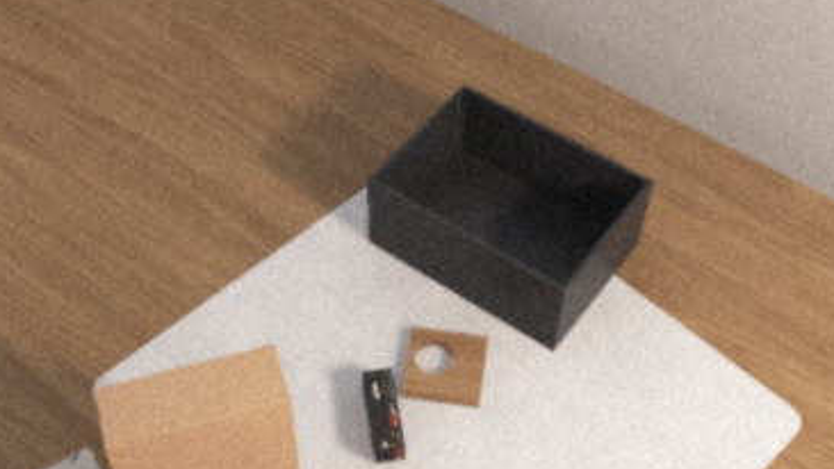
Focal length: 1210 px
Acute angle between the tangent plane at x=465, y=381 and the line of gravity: 90 degrees
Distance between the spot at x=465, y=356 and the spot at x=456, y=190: 184 millimetres
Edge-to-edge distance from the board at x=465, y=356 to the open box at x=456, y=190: 24 millimetres
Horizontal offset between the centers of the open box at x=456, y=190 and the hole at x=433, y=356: 142 millimetres
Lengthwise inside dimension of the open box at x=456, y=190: 186 millimetres
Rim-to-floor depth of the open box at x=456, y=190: 81 millimetres
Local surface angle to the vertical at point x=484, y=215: 90 degrees
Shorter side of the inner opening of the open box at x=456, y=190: 135 millimetres
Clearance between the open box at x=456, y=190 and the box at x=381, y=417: 106 millimetres
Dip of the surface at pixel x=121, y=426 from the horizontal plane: 0 degrees
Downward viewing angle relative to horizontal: 51 degrees
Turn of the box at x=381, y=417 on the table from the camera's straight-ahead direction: 11 degrees
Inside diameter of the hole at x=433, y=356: 32 millimetres
